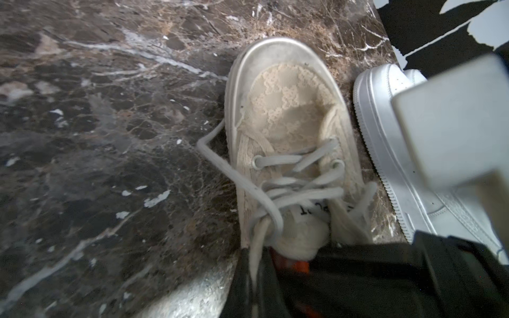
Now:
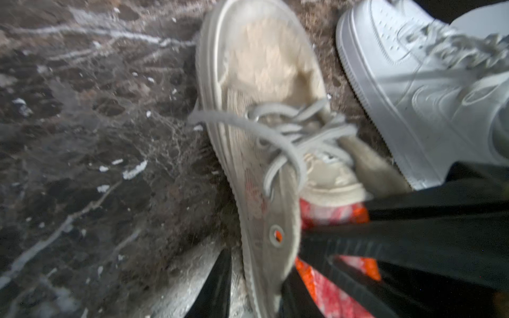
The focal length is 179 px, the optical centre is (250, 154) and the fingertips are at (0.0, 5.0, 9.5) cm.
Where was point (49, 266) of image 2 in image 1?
[49, 299]
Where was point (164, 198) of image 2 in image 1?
[180, 232]
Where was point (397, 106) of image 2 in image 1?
[405, 167]
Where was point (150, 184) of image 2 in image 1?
[169, 215]
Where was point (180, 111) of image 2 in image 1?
[208, 143]
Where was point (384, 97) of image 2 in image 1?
[394, 156]
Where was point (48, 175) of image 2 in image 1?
[70, 193]
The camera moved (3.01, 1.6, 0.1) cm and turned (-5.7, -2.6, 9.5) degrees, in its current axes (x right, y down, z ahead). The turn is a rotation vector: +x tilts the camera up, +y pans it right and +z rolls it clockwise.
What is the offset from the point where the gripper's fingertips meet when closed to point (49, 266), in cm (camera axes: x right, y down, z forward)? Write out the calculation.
Same point in image 1: (49, 299)
Lens distortion: small
With the camera's turn undone = (49, 299) rotated by (5.7, 2.6, -9.5) degrees = (102, 292)
Disparity in x = 102 - 49 = 53 px
Pixels from centre = 102 - 250 = -148 px
Depth = (focal length * move right - pixels from centre * move ahead) / disparity = (179 * 3.01 - (-148) * 0.1) / 53 = (538.79 - (-14.8)) / 53 = 553.59 / 53 = 10.4 cm
Right of the camera ≈ -11.7 cm
Down from the camera ≈ 6.1 cm
Offset = (right, down, depth) - fingertips = (-11.7, 6.1, 10.4) - (0.0, 5.0, 9.5) = (-11.7, 1.1, 0.9) cm
Would the fingertips close on that exact spot? no
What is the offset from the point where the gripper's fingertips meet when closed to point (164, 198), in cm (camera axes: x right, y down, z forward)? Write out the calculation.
Same point in image 1: (180, 232)
Lens distortion: small
With the camera's turn undone = (180, 232) rotated by (5.7, 2.6, -9.5) degrees = (203, 220)
Disparity in x = 203 - 164 = 39 px
Pixels from centre = 203 - 250 = -47 px
Depth = (focal length * move right - pixels from centre * move ahead) / disparity = (179 * 3.01 - (-47) * 0.1) / 39 = (538.79 - (-4.7)) / 39 = 543.49 / 39 = 13.9 cm
Right of the camera ≈ -6.7 cm
Down from the camera ≈ 3.2 cm
Offset = (right, down, depth) - fingertips = (-6.7, 3.2, 13.9) - (0.0, 5.0, 9.5) = (-6.7, -1.8, 4.4) cm
Would the fingertips close on that exact spot? no
